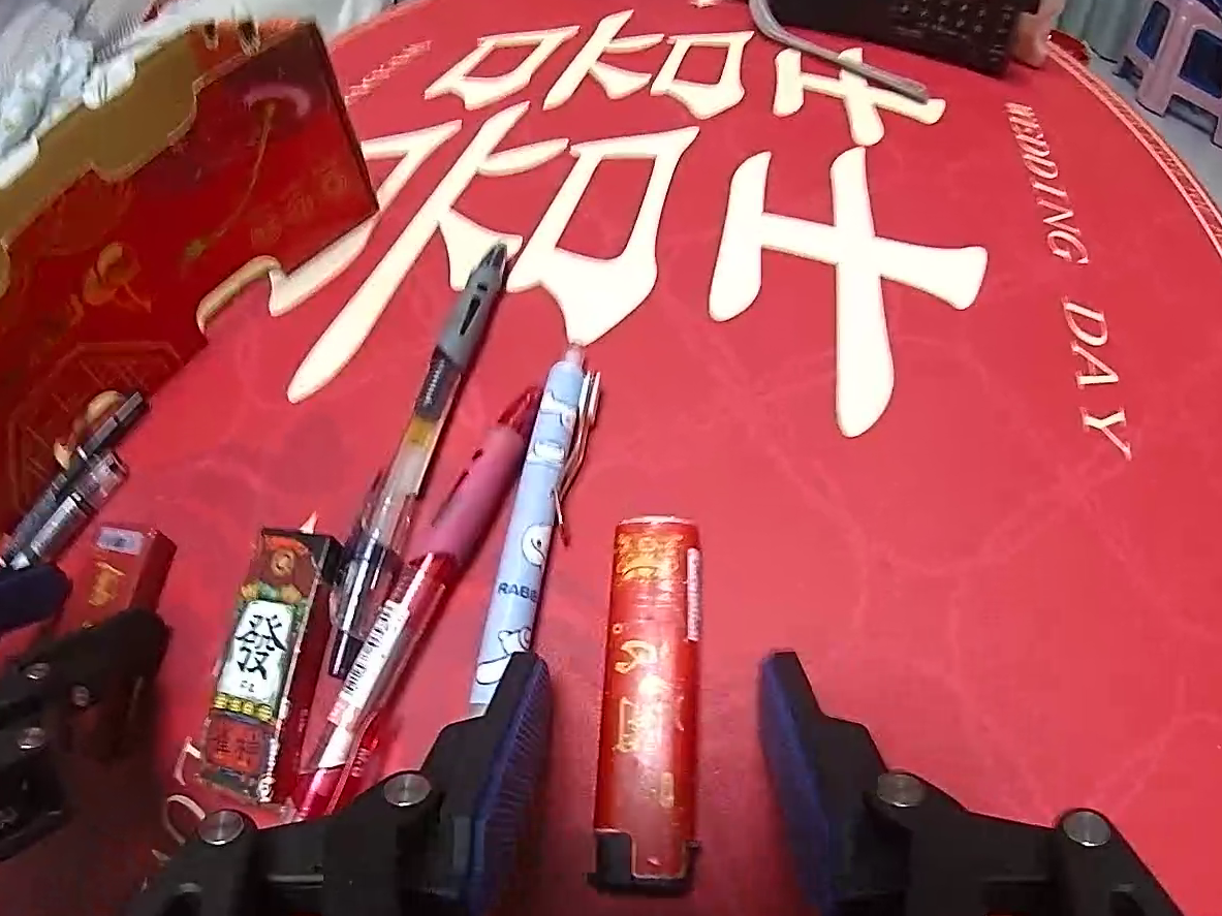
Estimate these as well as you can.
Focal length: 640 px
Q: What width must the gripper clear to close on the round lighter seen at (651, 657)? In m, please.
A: It's about 0.018 meters across.
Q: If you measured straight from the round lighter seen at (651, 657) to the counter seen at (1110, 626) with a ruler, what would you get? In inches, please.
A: It's about 4.5 inches.
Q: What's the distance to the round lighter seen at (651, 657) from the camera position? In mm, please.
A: Looks like 121 millimeters.
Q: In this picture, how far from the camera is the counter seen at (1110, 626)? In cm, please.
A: I'd estimate 12.7 centimeters.
